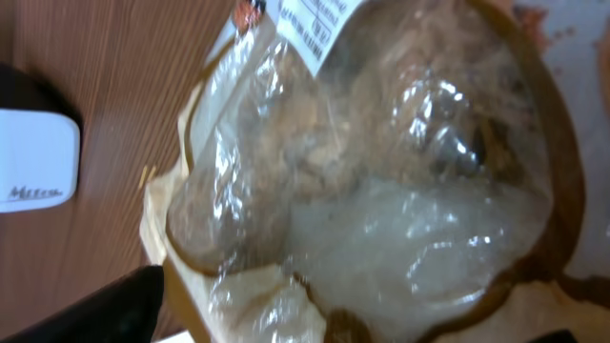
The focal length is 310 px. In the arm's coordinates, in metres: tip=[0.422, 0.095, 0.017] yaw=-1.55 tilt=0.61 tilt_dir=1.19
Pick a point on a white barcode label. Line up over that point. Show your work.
White barcode label: at (312, 20)
Spot straight below the gripper: (348, 244)
Error right in the image: about -0.015 m
Error up in the image: about 0.084 m
Image right, in the arm's axes = (cos(yaw), sin(yaw)) = (cos(-1.55), sin(-1.55)) = (0.021, -1.000)
Image up, in the arm's axes = (-sin(yaw), cos(yaw)) = (1.000, 0.021)
Move = error right * image right + error up * image up = -0.015 * (0.021, -1.000) + 0.084 * (1.000, 0.021) = (0.084, 0.017) m
New position = tip + move = (0.422, 0.095) + (0.084, 0.017) = (0.506, 0.112) m
Distance to move = sqrt(0.084^2 + 0.017^2) = 0.086 m
Already lined up (within 0.02 m)? 0.086 >= 0.02, so no
